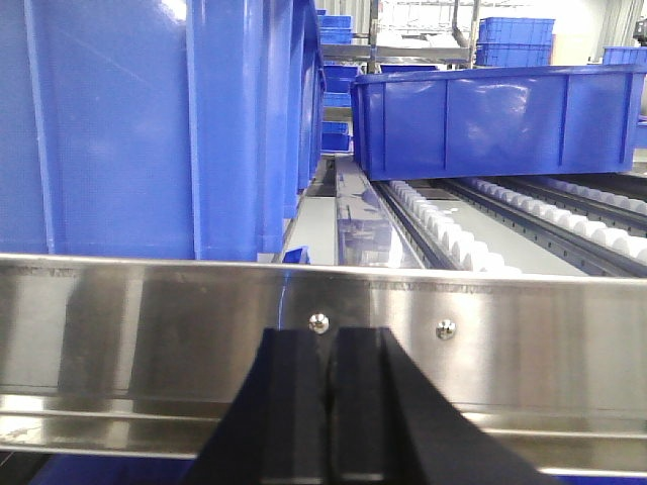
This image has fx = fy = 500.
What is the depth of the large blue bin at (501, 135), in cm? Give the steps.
Physical size: about 16.9 cm
Opposite edges: (499, 68), (503, 173)
Size in the image = sqrt((503 - 499)^2 + (173 - 68)^2) = 105 px
Depth = focal length * physical size / size in the image = 500 * 16.9 / 105 = 80.5 cm
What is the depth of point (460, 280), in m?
0.227
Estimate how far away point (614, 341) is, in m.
0.226
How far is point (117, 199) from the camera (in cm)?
24.9
